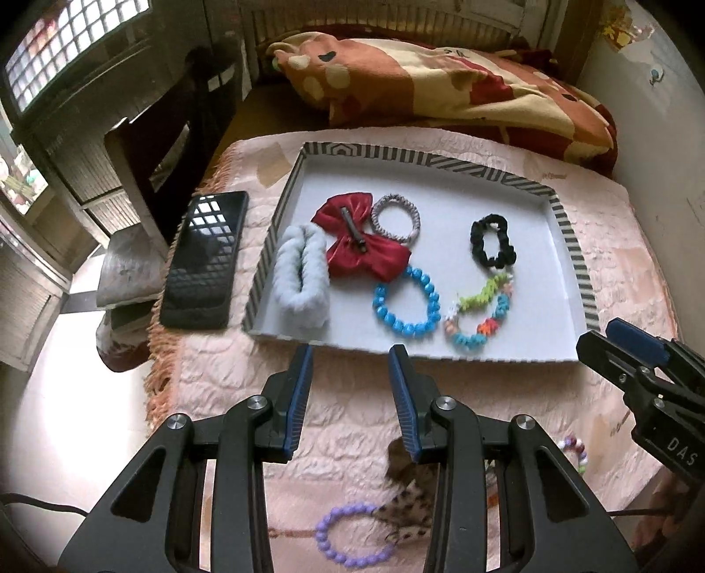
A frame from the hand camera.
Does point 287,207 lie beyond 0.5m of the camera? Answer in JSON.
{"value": false}
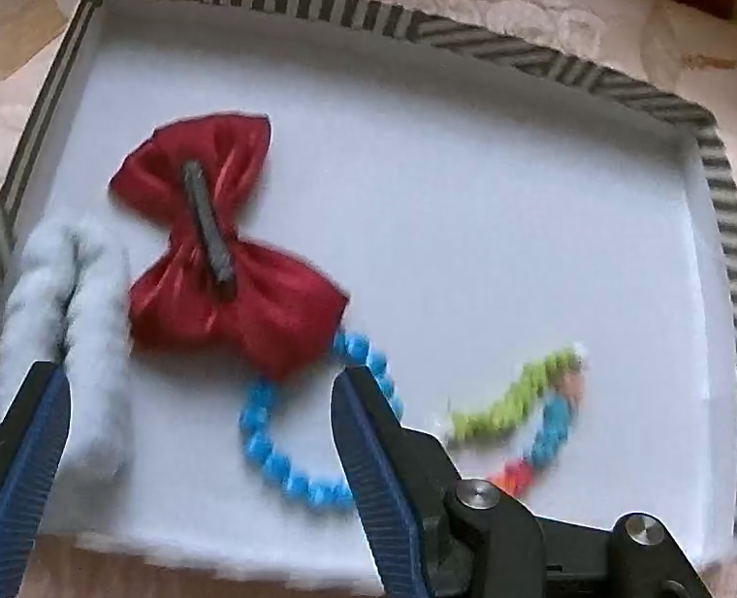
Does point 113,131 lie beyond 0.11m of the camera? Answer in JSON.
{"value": true}
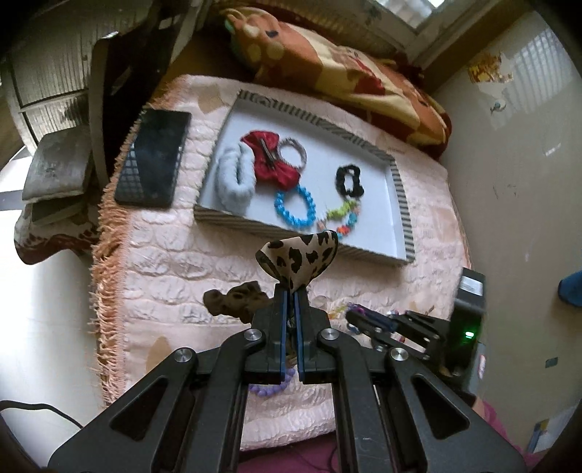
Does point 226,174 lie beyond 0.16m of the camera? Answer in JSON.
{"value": true}
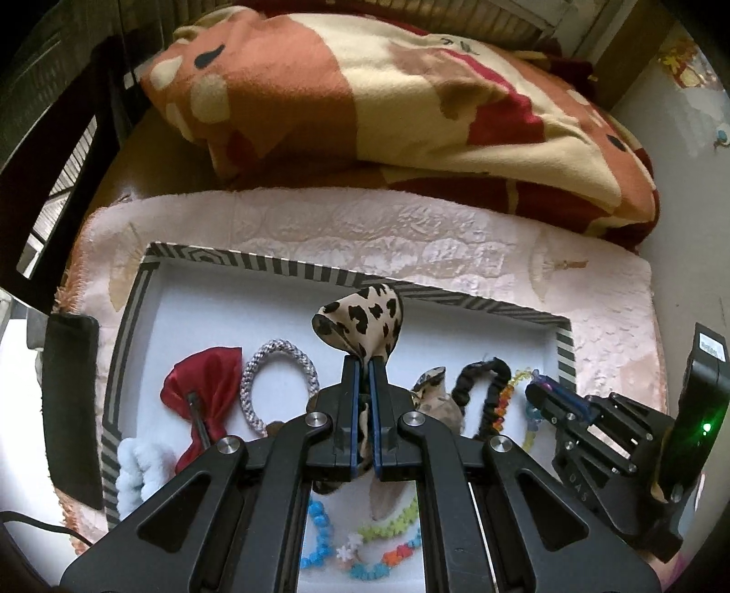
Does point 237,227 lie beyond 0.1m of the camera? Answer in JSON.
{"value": true}
